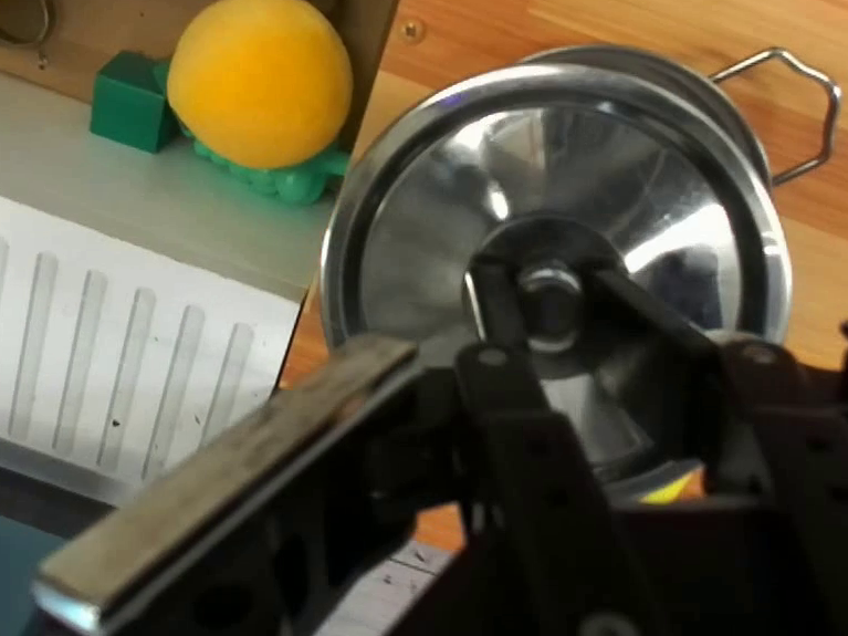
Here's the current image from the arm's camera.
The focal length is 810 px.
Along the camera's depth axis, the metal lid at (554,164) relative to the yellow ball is closer.
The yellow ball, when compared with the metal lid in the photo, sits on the left.
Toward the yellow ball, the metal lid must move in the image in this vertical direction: up.
